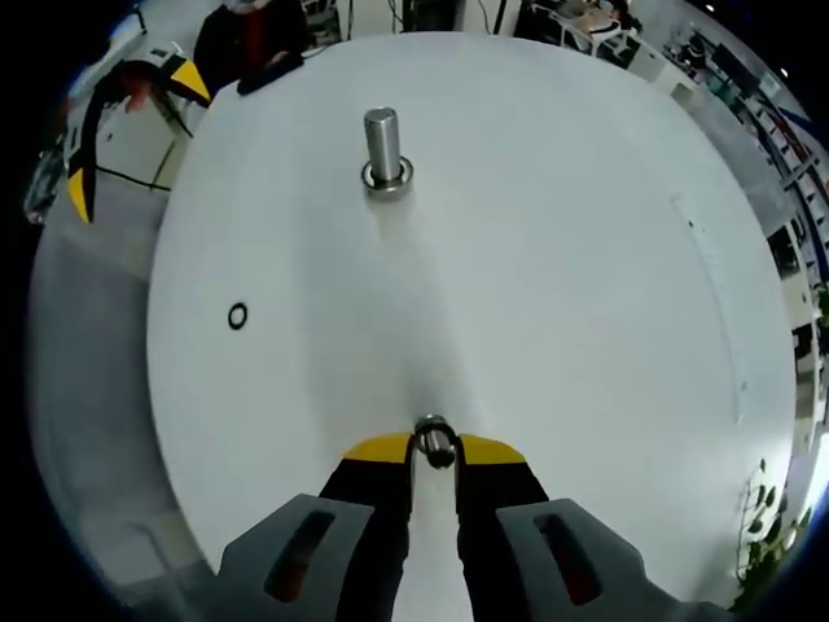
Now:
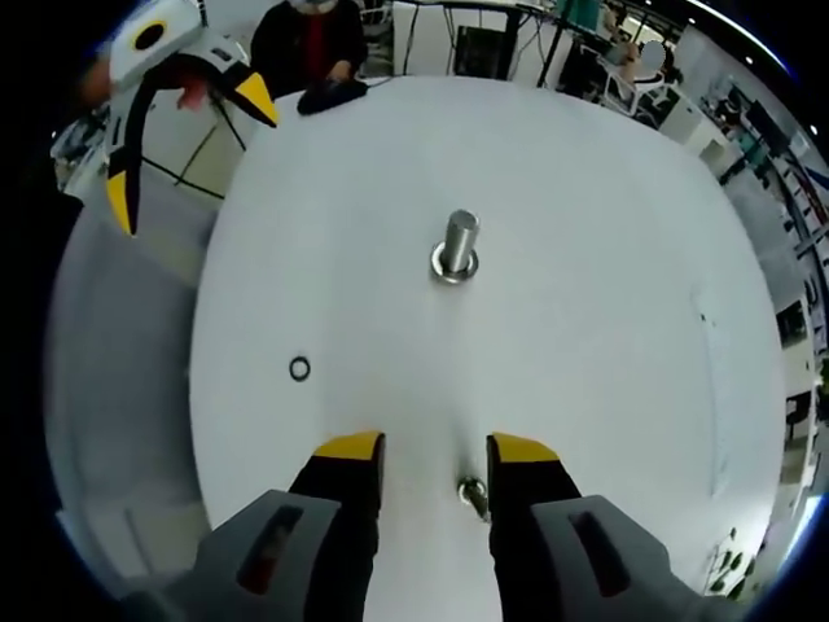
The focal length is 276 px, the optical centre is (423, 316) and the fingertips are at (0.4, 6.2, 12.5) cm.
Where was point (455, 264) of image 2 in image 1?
[386, 172]
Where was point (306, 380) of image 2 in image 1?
[244, 327]
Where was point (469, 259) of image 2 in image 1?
[402, 167]
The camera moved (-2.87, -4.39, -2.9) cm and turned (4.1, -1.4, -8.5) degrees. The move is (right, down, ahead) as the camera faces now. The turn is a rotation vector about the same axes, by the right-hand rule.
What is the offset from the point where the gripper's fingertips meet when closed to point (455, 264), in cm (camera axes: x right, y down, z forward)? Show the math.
Match in image 1: (386, 172)
Lens distortion: too large to triangulate
Depth by eye ≈ 18.9 cm
Right of the camera = (x - centre x) · depth / focal length = (455 - 423) · 18.9 / 276 = 2.2 cm
Down from the camera = (y - centre y) · depth / focal length = (264 - 316) · 18.9 / 276 = -3.6 cm
Offset = (right, down, depth) - fingertips = (2.2, -3.6, 18.9) - (0.4, 6.2, 12.5) = (1.8, -9.8, 6.4) cm
If I closed now, would that point be between the fingertips? no
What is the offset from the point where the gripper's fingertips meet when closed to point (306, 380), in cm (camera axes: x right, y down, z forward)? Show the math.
Match in image 1: (244, 327)
Lens distortion: too large to triangulate
Depth by eye ≈ 18.5 cm
Right of the camera ≈ -8.6 cm
Down from the camera ≈ 4.6 cm
Offset = (right, down, depth) - fingertips = (-8.6, 4.6, 18.5) - (0.4, 6.2, 12.5) = (-9.0, -1.6, 6.0) cm
If I closed now, would that point be between the fingertips? no
